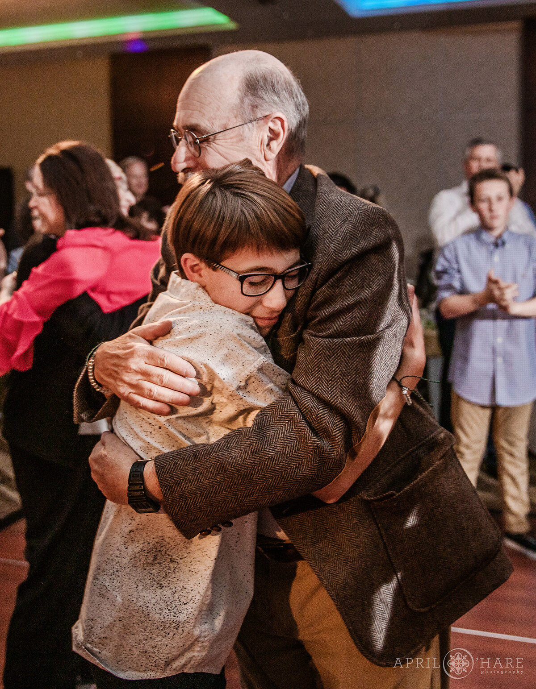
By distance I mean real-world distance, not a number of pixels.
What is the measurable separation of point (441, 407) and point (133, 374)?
3.35 m

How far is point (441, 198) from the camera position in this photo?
4.61 meters

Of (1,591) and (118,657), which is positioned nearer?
(118,657)

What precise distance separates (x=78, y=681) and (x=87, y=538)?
1.62 ft

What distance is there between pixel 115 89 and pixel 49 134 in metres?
1.14

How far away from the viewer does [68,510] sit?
2.16 meters

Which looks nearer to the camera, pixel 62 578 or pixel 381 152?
pixel 62 578

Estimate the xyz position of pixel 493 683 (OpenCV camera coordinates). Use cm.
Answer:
(81, 122, 230)

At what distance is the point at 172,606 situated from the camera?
3.45 ft

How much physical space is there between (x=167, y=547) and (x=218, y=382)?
309 millimetres

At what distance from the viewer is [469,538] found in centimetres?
118

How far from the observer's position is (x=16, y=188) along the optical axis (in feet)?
26.1

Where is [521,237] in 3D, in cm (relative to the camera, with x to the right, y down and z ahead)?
(146, -61, 369)

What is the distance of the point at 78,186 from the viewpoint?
2230mm

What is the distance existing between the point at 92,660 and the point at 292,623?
0.38 meters

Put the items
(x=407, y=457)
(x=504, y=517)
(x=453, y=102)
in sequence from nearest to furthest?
(x=407, y=457)
(x=504, y=517)
(x=453, y=102)

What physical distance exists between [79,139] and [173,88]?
58.6 inches

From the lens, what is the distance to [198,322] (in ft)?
3.36

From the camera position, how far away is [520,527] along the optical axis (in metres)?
3.53

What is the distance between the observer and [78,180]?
2.23 meters

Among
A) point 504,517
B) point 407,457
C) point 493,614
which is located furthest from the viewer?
point 504,517

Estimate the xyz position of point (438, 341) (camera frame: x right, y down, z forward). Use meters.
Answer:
(1.15, -0.02, 4.32)
